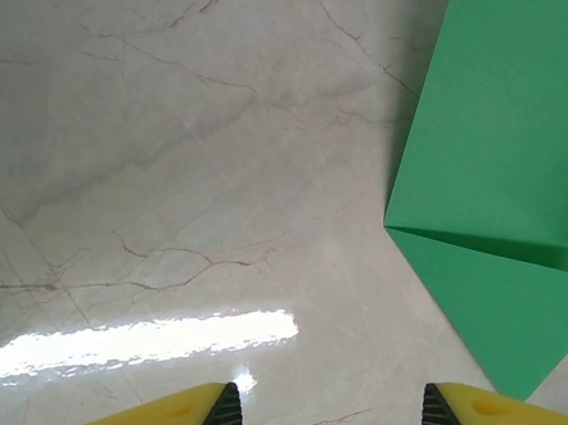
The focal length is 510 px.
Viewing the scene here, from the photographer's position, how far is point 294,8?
0.467 ft

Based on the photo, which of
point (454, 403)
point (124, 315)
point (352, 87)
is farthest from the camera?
point (352, 87)

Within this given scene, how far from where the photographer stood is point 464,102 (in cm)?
15.7

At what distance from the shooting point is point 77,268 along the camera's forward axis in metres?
0.128

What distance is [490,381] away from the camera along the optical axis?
8.78 inches

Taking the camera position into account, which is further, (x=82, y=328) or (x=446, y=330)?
(x=446, y=330)

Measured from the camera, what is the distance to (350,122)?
15.9cm

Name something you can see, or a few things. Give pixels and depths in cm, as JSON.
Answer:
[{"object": "paper", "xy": [540, 139], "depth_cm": 16.3}]

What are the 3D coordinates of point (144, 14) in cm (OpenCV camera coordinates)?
(-3.3, -4.7, 12.4)

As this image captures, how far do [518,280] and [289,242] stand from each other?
0.304 feet

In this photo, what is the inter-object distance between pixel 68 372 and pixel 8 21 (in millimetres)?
83

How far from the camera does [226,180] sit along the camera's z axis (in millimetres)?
142

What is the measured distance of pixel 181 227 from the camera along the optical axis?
138 mm

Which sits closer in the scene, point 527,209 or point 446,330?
point 527,209

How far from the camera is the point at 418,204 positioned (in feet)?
0.567

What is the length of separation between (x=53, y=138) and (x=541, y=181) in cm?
15.2

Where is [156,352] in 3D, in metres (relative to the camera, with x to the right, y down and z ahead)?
(-0.035, 0.039, 0.141)

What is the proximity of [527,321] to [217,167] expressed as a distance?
14.0cm
